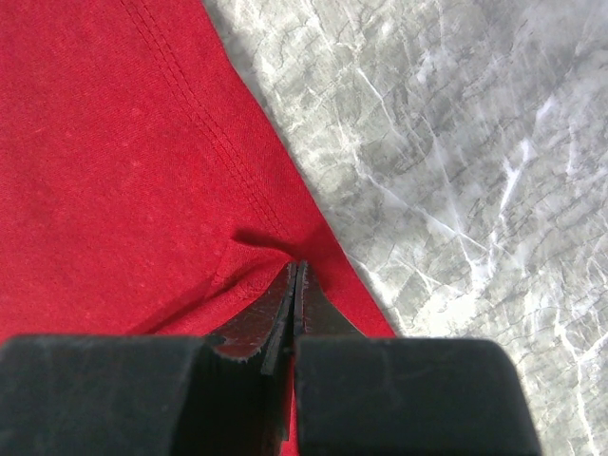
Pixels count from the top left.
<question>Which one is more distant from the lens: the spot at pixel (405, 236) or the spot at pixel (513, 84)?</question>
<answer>the spot at pixel (405, 236)</answer>
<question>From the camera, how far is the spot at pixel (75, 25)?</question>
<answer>12.8 cm</answer>
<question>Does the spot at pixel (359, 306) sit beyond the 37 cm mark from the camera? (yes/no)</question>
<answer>no</answer>
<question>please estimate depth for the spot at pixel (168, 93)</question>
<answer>13.6 cm</answer>
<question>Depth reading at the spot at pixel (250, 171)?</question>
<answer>14.6 cm</answer>
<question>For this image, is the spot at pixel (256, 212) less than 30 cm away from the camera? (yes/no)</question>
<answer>yes</answer>
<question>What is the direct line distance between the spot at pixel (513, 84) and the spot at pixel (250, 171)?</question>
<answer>9.9 cm</answer>
